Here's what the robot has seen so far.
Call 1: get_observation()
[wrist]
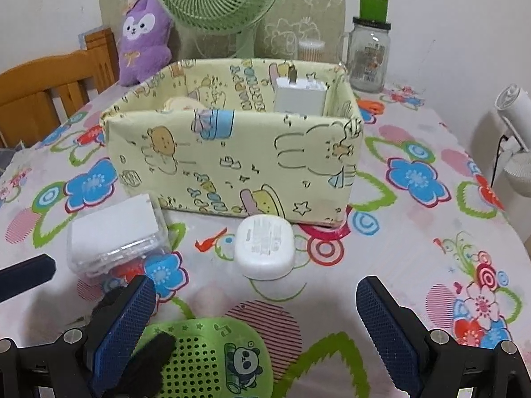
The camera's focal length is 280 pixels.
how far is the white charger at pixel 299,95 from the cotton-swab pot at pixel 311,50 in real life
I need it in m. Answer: about 0.326 m
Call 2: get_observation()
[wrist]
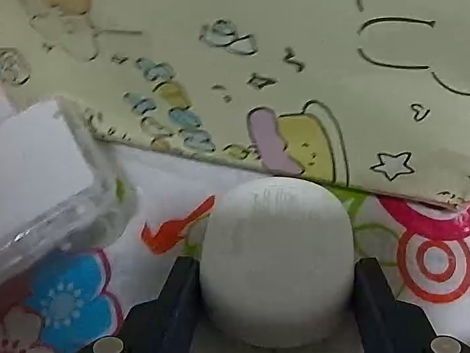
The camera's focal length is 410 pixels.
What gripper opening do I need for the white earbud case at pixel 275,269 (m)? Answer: about 0.043 m
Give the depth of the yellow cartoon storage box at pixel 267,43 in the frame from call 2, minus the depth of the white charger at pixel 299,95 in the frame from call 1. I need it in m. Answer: -0.132 m
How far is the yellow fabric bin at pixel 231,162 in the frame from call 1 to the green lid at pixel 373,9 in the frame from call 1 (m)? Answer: about 0.410 m
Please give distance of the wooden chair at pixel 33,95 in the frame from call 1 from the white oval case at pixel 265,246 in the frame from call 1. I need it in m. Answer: about 0.929 m
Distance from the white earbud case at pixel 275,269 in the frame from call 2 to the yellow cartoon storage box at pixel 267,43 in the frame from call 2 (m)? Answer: about 0.059 m
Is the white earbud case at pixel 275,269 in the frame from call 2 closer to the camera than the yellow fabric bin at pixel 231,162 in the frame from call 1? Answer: yes
